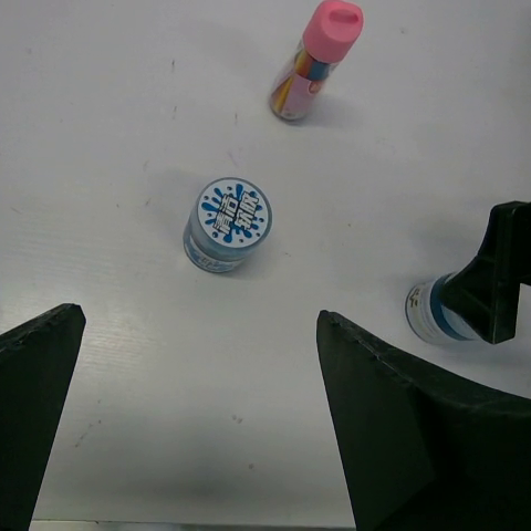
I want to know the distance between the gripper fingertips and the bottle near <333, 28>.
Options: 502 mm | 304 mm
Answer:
304 mm
